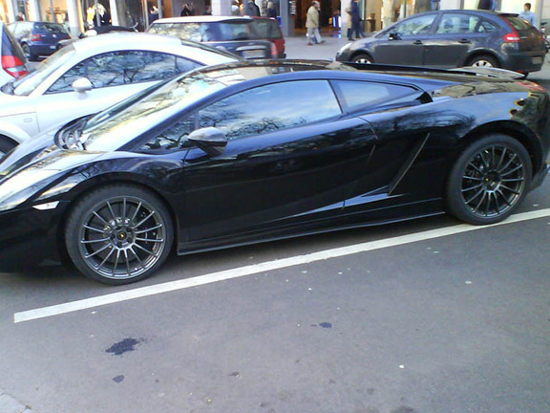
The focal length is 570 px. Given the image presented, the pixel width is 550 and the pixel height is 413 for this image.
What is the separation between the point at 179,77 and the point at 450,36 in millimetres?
8972

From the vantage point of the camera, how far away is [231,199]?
13.5ft

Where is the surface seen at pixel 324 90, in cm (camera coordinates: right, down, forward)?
(38, -89, 438)

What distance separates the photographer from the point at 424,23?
41.8 feet

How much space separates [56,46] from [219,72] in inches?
758

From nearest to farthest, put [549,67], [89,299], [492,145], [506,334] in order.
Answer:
[506,334]
[89,299]
[492,145]
[549,67]

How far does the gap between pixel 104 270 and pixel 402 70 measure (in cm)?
307

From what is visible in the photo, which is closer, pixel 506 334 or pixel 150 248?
pixel 506 334

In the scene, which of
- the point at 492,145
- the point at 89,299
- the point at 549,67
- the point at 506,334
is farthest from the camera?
the point at 549,67

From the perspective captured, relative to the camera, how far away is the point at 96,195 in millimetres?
3853

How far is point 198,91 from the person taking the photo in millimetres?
4369

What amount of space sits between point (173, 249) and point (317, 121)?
1.48 metres

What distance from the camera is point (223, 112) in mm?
4170

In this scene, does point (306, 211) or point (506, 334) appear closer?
point (506, 334)

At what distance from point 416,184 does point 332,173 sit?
729 mm

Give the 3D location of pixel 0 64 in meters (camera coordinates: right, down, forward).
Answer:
(-3.40, -1.76, 7.03)

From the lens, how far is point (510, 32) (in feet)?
37.8

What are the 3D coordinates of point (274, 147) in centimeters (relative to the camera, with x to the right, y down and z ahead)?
(0, -42, 412)

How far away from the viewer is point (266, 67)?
4.61m

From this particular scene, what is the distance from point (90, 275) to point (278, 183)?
148 centimetres

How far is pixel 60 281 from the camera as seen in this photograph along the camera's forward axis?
4.12m

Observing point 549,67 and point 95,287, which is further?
point 549,67

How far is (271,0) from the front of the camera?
1075 inches
